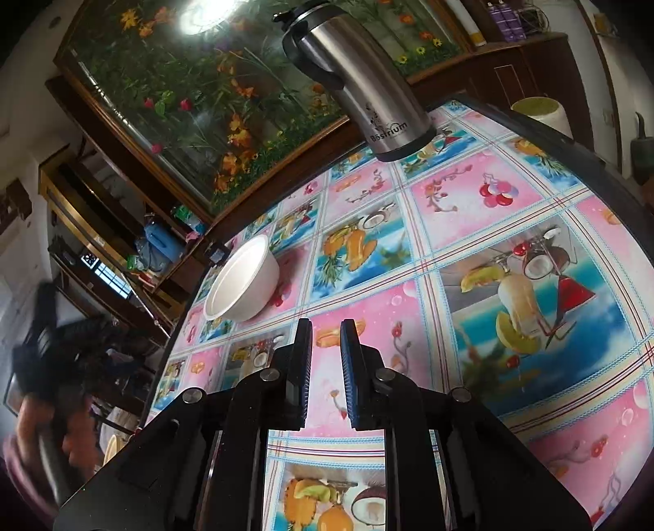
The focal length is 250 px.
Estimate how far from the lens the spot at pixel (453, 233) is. About 21.1 cm
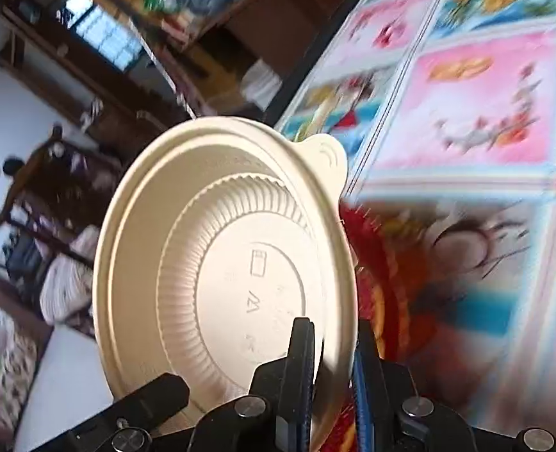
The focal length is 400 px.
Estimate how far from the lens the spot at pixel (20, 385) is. About 338.7 cm
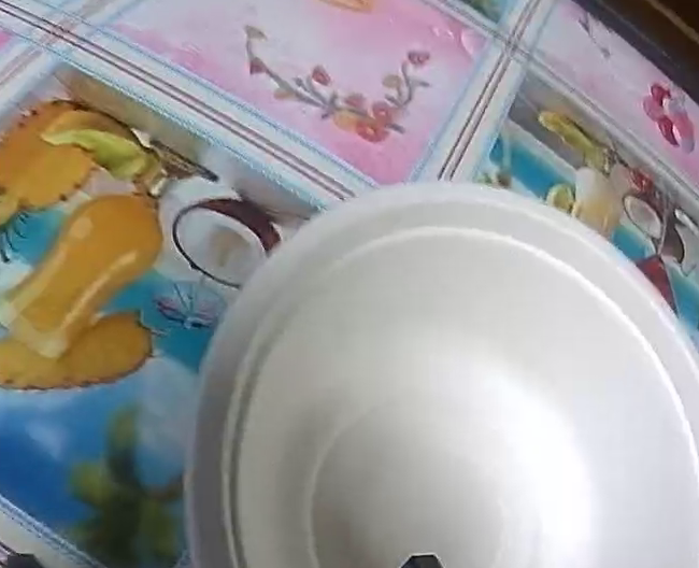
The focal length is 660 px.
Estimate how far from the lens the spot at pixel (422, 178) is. About 23.7 cm
